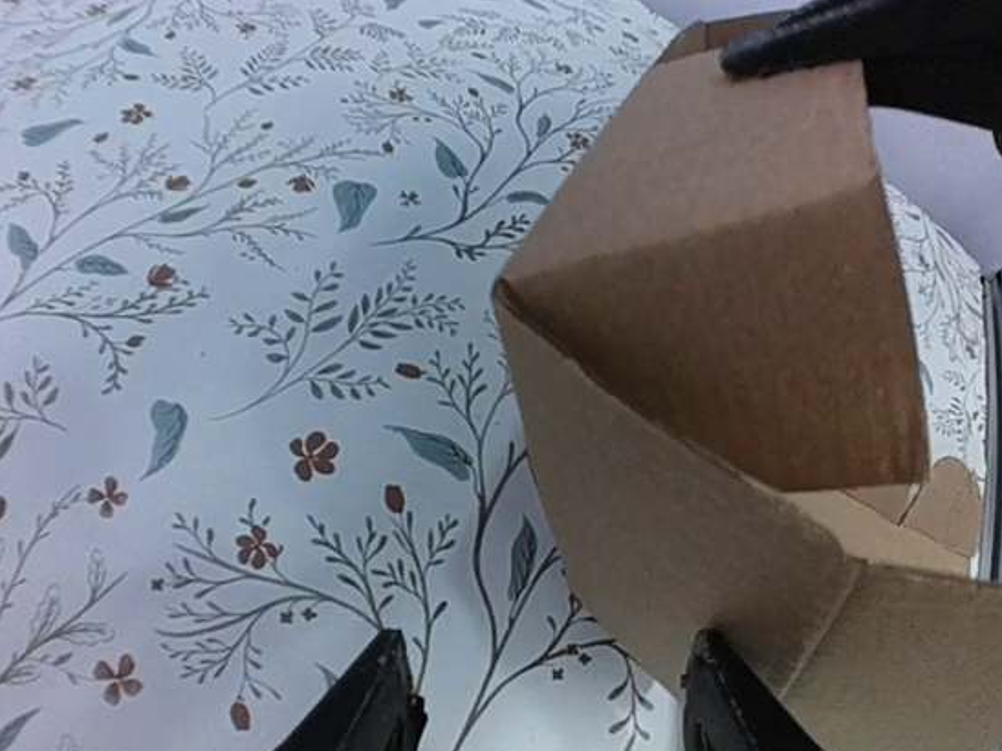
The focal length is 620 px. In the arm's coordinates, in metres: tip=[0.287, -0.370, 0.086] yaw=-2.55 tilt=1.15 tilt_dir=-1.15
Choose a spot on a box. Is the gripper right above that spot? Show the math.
Box: pixel (706, 319)
Where the gripper would land: (441, 708)
Offset right in the picture ≈ 0.003 m
Offset up in the picture ≈ 0.035 m
Picture right, in the arm's axes = (cos(yaw), sin(yaw)) = (cos(-2.55), sin(-2.55)) = (-0.830, -0.558)
Picture up, in the arm's axes = (-sin(yaw), cos(yaw)) = (0.558, -0.830)
Move = offset right * picture right + offset up * picture up = 0.003 * (-0.830, -0.558) + 0.035 * (0.558, -0.830) = (0.017, -0.031) m
Goal = tip + move = (0.287, -0.370) + (0.017, -0.031) = (0.304, -0.401) m
Length of the move = sqrt(0.017^2 + (-0.031)^2) = 0.035 m
Lined up (within 0.02 m)? 0.035 >= 0.02, so no
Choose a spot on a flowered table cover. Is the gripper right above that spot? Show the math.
Flowered table cover: pixel (266, 149)
Where the gripper would land: (441, 708)
Offset right in the picture ≈ -0.109 m
Offset up in the picture ≈ 0.216 m
Picture right, in the arm's axes = (cos(yaw), sin(yaw)) = (cos(-2.55), sin(-2.55)) = (-0.830, -0.558)
Picture up, in the arm's axes = (-sin(yaw), cos(yaw)) = (0.558, -0.830)
Move = offset right * picture right + offset up * picture up = -0.109 * (-0.830, -0.558) + 0.216 * (0.558, -0.830) = (0.211, -0.118) m
Goal = tip + move = (0.287, -0.370) + (0.211, -0.118) = (0.498, -0.488) m
Length of the move = sqrt(0.211^2 + (-0.118)^2) = 0.242 m
Lined up (within 0.02 m)? 0.242 >= 0.02, so no
